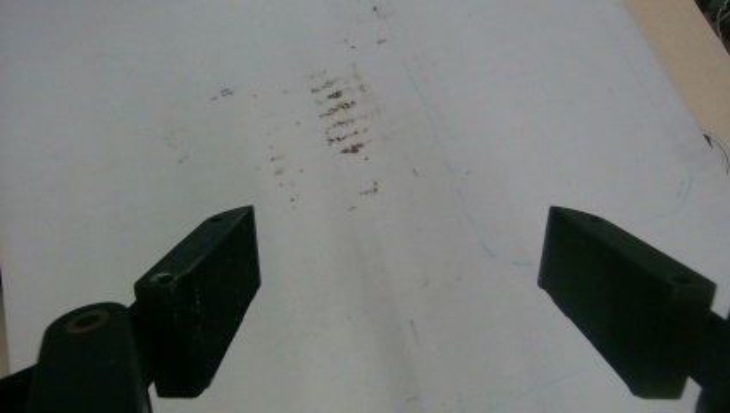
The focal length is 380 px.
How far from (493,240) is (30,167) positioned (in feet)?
1.054

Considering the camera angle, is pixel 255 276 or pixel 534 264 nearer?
pixel 255 276

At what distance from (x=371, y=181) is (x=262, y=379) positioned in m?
0.145

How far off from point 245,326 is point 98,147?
0.535 ft

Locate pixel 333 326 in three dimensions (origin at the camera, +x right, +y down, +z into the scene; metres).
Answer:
(-0.020, 0.076, 0.238)

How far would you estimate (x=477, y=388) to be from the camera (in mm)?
233

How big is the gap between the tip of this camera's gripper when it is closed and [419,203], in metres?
0.153

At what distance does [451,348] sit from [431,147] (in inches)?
5.46

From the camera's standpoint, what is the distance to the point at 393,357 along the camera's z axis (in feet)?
0.771

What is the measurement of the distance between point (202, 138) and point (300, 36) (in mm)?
110

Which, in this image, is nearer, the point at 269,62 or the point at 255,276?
the point at 255,276

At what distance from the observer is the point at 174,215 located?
250 millimetres

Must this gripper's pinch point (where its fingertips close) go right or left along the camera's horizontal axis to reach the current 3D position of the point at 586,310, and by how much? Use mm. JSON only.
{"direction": "right", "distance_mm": 41}

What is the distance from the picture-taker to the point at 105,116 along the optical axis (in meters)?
0.266

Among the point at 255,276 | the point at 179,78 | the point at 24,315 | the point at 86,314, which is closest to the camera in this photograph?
the point at 86,314

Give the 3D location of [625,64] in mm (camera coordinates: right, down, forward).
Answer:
(214, -116, 304)

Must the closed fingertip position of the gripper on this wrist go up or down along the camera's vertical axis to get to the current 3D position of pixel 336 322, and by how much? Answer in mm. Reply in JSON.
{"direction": "down", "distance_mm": 68}

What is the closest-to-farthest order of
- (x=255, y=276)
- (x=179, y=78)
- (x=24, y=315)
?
(x=255, y=276), (x=24, y=315), (x=179, y=78)

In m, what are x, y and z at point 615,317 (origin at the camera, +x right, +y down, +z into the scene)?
(0.051, 0.023, 0.075)

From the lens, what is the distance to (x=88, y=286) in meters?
0.236

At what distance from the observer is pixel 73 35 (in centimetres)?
28.2

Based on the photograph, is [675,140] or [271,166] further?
[675,140]

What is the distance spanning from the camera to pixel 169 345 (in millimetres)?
66

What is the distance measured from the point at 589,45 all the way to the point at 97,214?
0.394m

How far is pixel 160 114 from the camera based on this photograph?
0.269 metres

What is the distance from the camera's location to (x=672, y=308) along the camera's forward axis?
0.206 feet

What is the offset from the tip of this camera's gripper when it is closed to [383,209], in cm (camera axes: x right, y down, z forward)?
(0.4, -0.4, 14.7)
